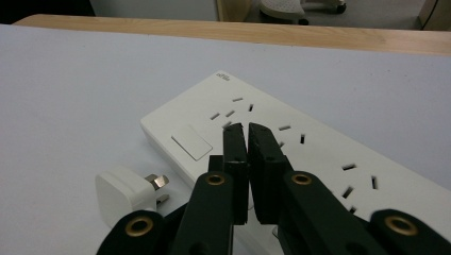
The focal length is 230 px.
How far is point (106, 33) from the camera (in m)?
0.348
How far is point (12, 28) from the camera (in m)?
0.415
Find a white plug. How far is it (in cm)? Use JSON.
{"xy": [126, 193], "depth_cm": 11.7}
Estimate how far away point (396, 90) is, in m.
0.197
